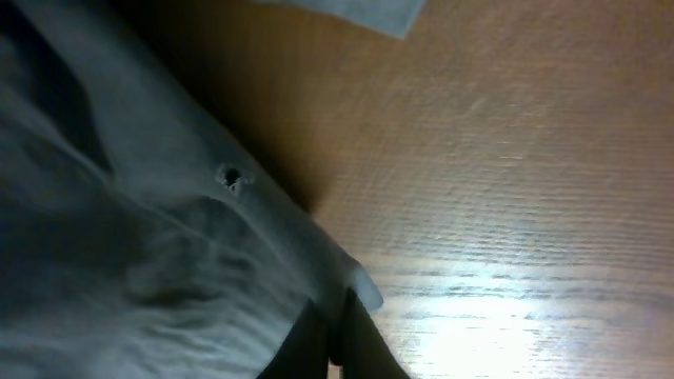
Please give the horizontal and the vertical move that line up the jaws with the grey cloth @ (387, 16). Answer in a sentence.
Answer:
It needs 1.8 centimetres to the right and 7.7 centimetres up.
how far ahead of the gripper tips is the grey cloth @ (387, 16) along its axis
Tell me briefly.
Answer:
Close to 6.1 centimetres.
